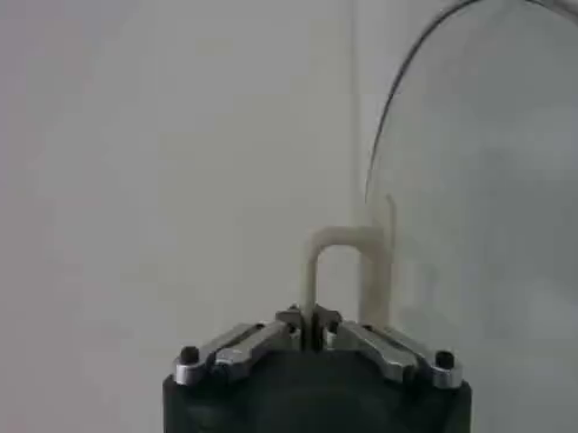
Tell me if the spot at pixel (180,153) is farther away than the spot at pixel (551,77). Yes
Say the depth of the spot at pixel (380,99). 42.7 centimetres
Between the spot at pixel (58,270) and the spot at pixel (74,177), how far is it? 13.0 centimetres
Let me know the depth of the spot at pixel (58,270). 51.9 centimetres
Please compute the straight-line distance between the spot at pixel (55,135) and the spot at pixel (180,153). 15.6 centimetres
